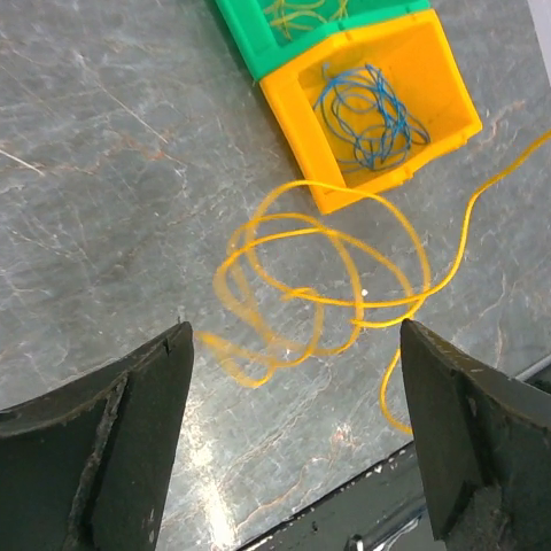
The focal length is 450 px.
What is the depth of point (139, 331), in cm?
31.0
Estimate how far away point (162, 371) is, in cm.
11.6
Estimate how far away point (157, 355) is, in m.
0.114
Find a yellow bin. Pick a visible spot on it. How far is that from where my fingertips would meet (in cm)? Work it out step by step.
Where the fingertips would meet: pixel (294, 335), depth ≈ 14.9 cm
Yellow bin: pixel (408, 48), depth ≈ 43.1 cm
Ahead = object depth − fingertip depth = 43.1 − 14.9 = 28.2 cm
Right of the fingertips ≈ 10.5 cm
Down from the fingertips ≈ -23.9 cm
Straight-line distance = √(ahead² + right² + down²) = √(28.2² + 10.5² + (-23.9)²) = 38.4 cm
